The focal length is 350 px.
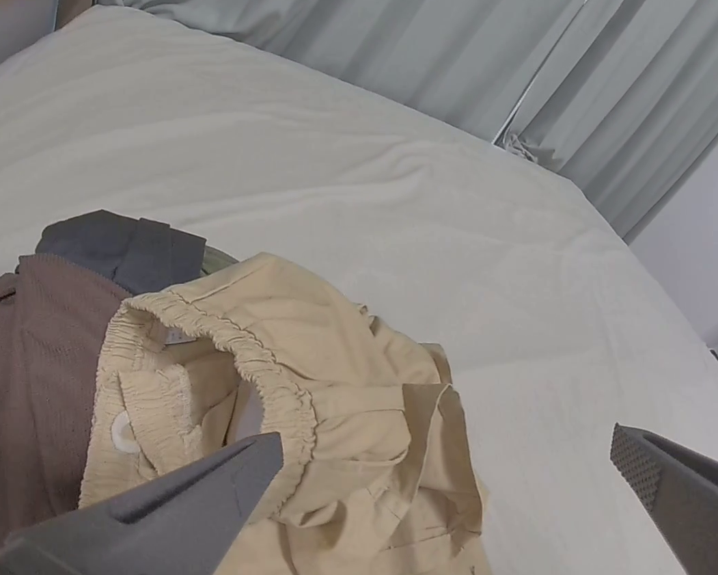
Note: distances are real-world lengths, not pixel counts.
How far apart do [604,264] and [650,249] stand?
4.605 feet

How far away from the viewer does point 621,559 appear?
0.901 ft

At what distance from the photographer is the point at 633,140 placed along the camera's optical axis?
4.261ft

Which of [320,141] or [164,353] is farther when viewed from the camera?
[320,141]

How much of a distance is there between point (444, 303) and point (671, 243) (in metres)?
2.121

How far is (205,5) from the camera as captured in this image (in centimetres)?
79.1

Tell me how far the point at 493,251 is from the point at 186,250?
0.516 m

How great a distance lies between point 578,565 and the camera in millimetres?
264

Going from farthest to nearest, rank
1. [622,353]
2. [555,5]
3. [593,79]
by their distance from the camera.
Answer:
[593,79] > [555,5] > [622,353]

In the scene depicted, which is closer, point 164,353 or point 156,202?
point 164,353

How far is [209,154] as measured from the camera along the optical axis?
0.476m

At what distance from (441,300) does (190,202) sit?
1.112 ft

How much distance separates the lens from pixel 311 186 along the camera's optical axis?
0.527 metres

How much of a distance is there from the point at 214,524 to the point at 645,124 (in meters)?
1.988

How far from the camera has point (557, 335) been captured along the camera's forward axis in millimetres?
521

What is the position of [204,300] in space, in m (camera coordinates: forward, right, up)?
(0.236, -0.104, -0.009)

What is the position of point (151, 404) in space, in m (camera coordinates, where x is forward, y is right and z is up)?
(0.202, -0.127, -0.070)

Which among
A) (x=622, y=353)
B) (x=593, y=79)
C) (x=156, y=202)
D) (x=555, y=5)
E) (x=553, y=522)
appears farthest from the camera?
(x=593, y=79)

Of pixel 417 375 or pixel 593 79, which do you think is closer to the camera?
pixel 417 375

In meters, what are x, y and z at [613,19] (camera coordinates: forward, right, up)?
(0.857, 0.885, 0.993)

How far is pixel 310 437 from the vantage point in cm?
17.4

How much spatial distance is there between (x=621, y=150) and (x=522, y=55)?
0.826 m

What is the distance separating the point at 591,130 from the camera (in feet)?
4.119
